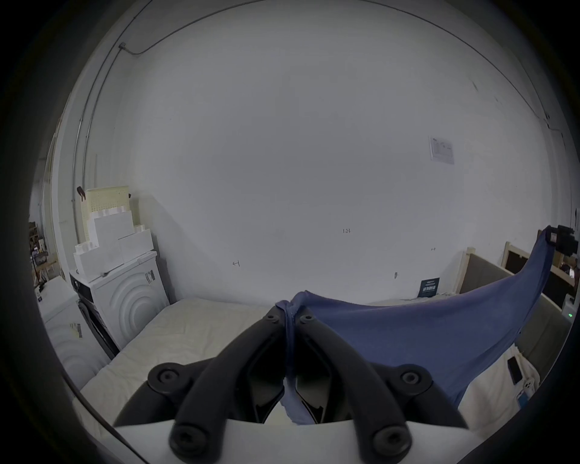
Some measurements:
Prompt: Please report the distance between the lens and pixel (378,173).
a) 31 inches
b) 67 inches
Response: a

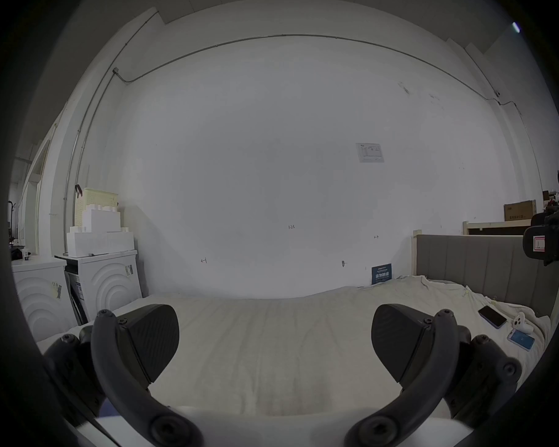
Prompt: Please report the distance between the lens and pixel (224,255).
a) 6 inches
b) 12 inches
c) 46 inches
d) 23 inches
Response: c

